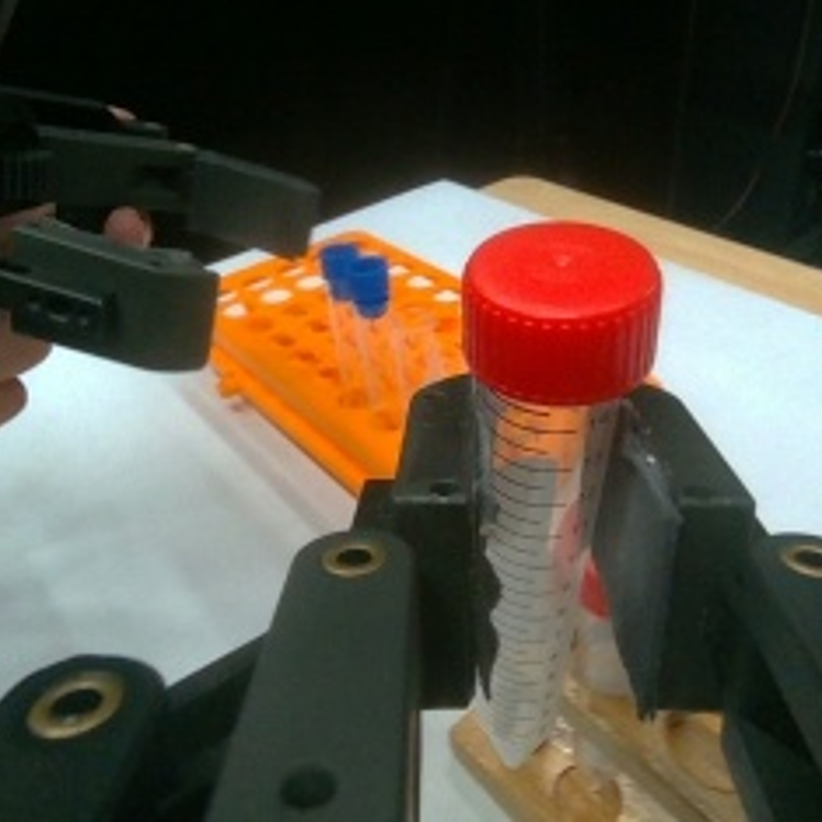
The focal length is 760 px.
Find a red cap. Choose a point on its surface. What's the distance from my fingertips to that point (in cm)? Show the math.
Where the fingertips would meet: at (524, 445), depth ≈ 11.2 cm
Red cap: at (561, 309), depth ≈ 6.4 cm
Ahead = object depth − fingertip depth = 6.4 − 11.2 = -4.8 cm
Right of the fingertips ≈ -0.1 cm
Down from the fingertips ≈ -1.4 cm
Straight-line distance = √(ahead² + right² + down²) = √((-4.8)² + (-0.1)² + (-1.4)²) = 5.0 cm
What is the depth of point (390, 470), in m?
0.298
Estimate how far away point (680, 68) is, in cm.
149.6
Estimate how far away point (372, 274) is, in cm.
27.6
